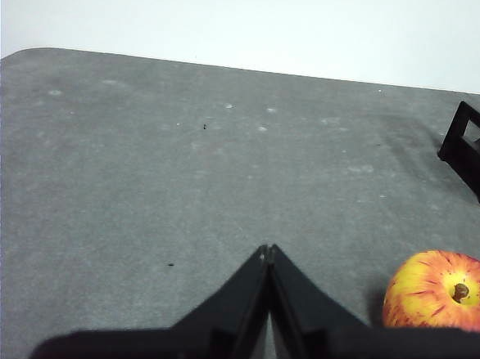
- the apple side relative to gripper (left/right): Right
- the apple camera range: 20 cm
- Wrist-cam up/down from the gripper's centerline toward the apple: Down
